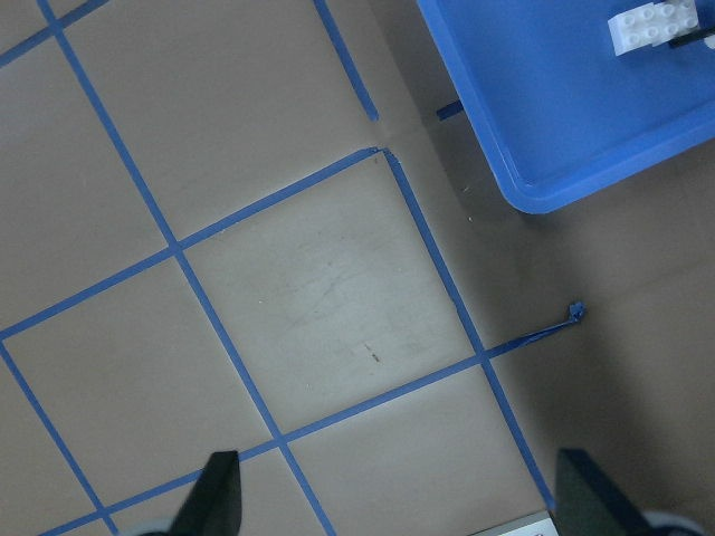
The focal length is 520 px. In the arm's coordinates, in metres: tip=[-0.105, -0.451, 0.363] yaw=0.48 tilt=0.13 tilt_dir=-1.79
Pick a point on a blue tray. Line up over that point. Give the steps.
Blue tray: at (570, 117)
Going straight down, the gripper lands at: (404, 251)
Offset right in the picture ≈ 0.153 m
Offset up in the picture ≈ 0.129 m
Picture right, in the arm's axes = (cos(yaw), sin(yaw)) = (cos(0.48), sin(0.48)) = (0.887, 0.462)
Picture up, in the arm's axes = (-sin(yaw), cos(yaw)) = (-0.462, 0.887)
Move = offset right · picture right + offset up · picture up = 0.153 · (0.887, 0.462) + 0.129 · (-0.462, 0.887) = (0.076, 0.185) m
New position = tip + move = (-0.105, -0.451) + (0.076, 0.185) = (-0.029, -0.266) m
Distance to move = √(0.076² + 0.185²) = 0.200 m
Lined up already (within 0.02 m)? 0.200 ≥ 0.02, so no
